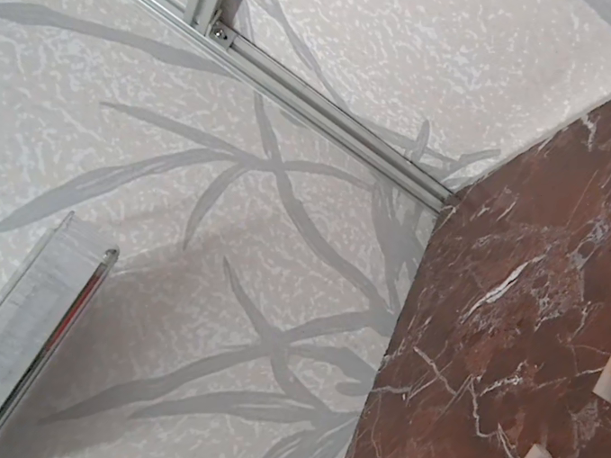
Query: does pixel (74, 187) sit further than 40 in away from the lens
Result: no
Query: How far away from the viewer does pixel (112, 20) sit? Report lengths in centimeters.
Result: 82.3 cm
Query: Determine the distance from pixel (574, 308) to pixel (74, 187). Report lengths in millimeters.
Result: 568 mm
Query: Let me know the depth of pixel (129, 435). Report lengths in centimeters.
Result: 71.4 cm
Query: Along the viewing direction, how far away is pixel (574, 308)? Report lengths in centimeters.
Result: 44.7 cm
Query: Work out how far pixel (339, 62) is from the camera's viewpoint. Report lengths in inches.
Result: 31.2 in
